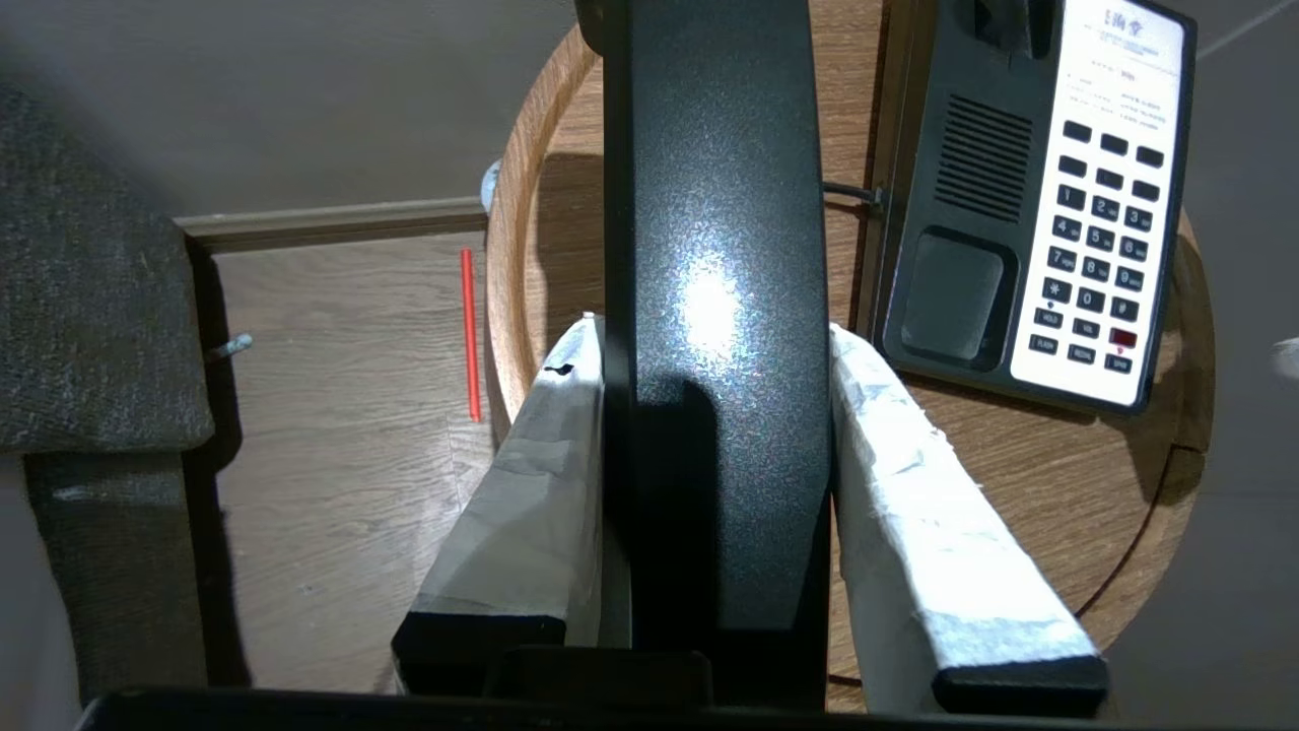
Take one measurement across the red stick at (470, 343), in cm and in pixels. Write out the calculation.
True span ≈ 23.8 cm
Opposite edges: (465, 248), (475, 421)
Apparent span = sqrt((475 - 465)^2 + (421 - 248)^2) = 173 px
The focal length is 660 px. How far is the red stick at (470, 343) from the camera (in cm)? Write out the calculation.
Distance from the camera = focal length * true span / apparent span = 660 * 23.8 / 173 = 90.8 cm
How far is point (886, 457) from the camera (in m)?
0.078
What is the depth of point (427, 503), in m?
0.803
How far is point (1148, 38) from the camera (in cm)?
31.5
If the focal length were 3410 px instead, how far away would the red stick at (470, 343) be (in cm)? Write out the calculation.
Distance from the camera = focal length * true span / apparent span = 3410 * 23.8 / 173 = 469.1 cm
